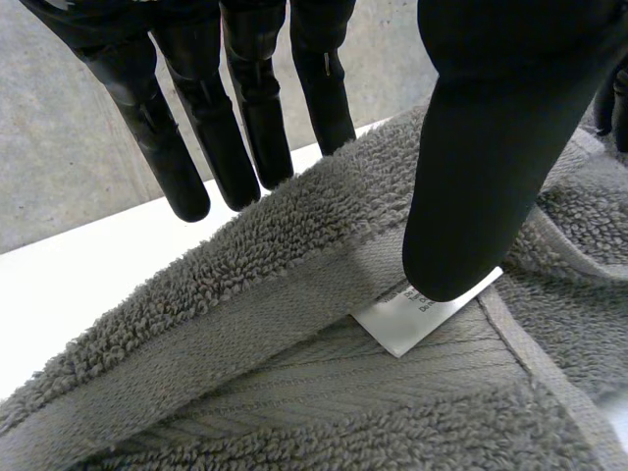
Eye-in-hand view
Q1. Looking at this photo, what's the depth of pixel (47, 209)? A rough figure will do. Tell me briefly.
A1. Roughly 53 centimeters from the viewpoint.

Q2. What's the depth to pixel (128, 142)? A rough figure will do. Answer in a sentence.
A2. It's about 58 centimeters away.

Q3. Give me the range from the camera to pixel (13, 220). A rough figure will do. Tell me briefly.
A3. 51 centimeters, roughly.

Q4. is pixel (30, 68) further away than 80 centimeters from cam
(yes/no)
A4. no

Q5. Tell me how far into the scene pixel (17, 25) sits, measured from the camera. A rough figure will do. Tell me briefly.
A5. Depth: 48 centimeters.

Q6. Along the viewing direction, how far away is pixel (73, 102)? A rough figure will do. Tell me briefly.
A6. Looks like 53 centimeters.

